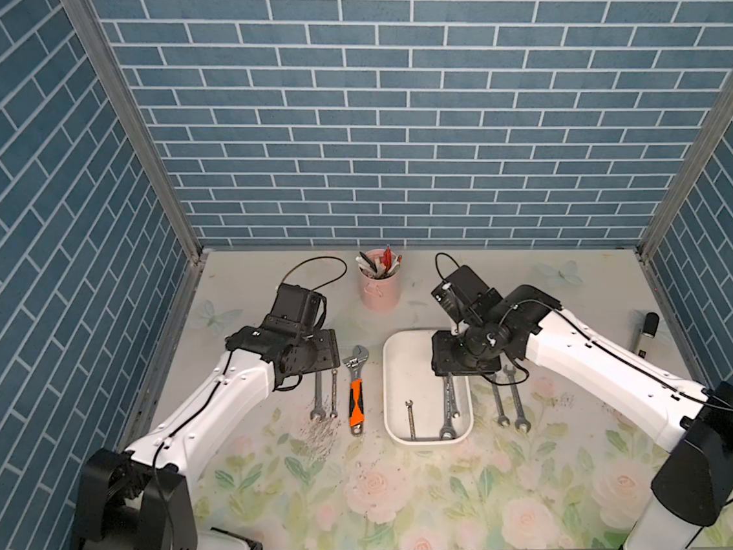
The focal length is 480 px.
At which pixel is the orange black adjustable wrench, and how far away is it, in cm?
(360, 355), 101.9 cm
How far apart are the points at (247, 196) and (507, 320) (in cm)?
80.9
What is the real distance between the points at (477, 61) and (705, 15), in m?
0.404
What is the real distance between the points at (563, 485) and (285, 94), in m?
0.917
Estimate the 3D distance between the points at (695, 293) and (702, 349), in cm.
12.7
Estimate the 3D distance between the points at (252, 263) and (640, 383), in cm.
97.5
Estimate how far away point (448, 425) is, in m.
0.931
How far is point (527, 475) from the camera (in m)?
0.873
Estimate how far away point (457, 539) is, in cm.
80.1
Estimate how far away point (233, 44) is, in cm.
87.5
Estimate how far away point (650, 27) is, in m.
0.855
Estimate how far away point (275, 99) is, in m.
0.955
